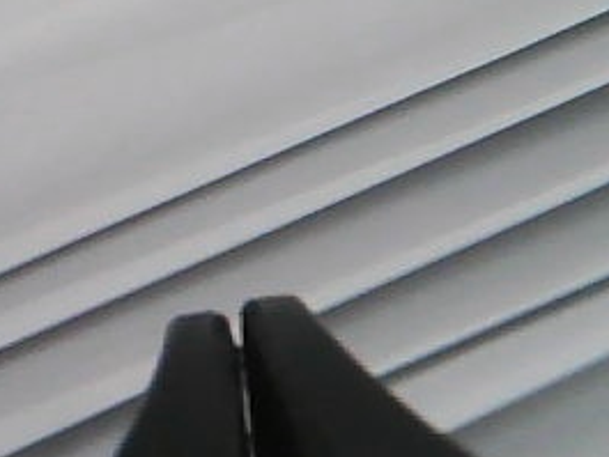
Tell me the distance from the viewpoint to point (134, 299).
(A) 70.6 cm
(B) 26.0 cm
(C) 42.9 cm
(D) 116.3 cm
(A) 70.6 cm
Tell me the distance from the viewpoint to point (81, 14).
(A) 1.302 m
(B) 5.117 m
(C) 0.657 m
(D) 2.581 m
(C) 0.657 m
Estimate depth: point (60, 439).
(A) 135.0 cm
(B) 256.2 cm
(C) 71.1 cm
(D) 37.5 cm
(C) 71.1 cm
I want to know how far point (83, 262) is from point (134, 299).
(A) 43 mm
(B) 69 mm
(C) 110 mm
(A) 43 mm
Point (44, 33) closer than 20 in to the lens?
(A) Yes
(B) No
(B) No
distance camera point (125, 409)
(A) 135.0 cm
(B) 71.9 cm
(B) 71.9 cm
